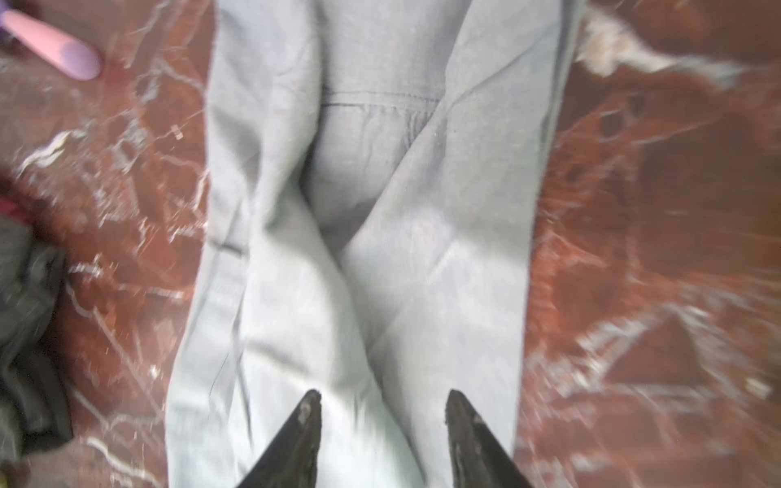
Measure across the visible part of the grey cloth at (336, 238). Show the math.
Real size ≈ 19.8 cm
Endpoints: (208, 222), (528, 263)
Apparent size = √((528 − 208)² + (263 − 222)²) = 323 px
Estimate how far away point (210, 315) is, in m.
0.183
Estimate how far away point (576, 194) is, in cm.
14.0
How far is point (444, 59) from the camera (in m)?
0.137
